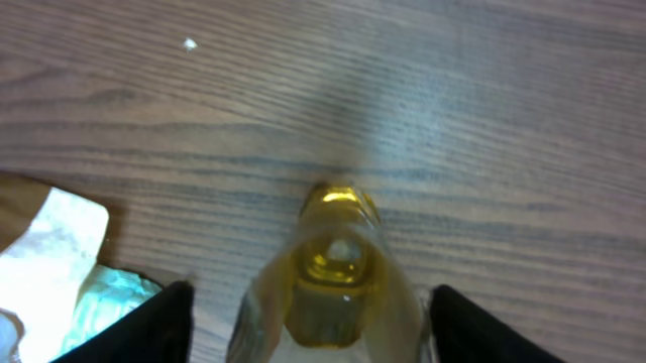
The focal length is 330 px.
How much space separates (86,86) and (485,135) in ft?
0.764

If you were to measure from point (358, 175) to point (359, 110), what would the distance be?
0.121 ft

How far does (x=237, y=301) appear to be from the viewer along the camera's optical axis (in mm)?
198

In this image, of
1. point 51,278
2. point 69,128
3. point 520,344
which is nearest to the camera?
point 520,344

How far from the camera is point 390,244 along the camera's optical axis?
188 mm

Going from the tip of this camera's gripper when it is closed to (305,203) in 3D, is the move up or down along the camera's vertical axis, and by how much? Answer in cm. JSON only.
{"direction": "up", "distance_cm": 2.1}

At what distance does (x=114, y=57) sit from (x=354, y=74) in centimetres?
14.1

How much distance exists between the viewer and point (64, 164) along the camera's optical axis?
0.653 ft

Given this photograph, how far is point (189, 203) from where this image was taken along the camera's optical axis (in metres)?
0.195

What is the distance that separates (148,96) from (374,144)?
135 mm

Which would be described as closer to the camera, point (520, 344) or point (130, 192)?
point (520, 344)

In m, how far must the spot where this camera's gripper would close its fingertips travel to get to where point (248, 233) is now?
0.108

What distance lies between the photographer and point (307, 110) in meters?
0.185

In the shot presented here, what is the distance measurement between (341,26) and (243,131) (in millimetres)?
80

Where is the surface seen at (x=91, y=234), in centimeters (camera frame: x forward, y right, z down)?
(18.1, -12.8, 3.0)

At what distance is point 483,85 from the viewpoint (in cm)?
17.7

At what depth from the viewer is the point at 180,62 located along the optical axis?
188 mm

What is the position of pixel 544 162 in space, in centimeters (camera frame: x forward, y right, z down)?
(17.8, 12.3, -0.9)

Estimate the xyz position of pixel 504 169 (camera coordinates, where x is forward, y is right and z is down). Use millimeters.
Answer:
(180, 102, -6)

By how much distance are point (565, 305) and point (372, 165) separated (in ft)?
0.445

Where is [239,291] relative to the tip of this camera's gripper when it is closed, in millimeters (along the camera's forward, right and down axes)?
(103, -48, 33)

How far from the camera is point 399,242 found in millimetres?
188

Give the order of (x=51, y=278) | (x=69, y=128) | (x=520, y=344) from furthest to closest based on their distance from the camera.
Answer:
(x=69, y=128) > (x=51, y=278) > (x=520, y=344)

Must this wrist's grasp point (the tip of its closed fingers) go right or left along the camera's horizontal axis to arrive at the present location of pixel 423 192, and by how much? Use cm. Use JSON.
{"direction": "right", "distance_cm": 5.9}

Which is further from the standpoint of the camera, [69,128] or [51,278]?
[69,128]

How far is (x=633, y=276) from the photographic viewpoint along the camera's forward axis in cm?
18.0
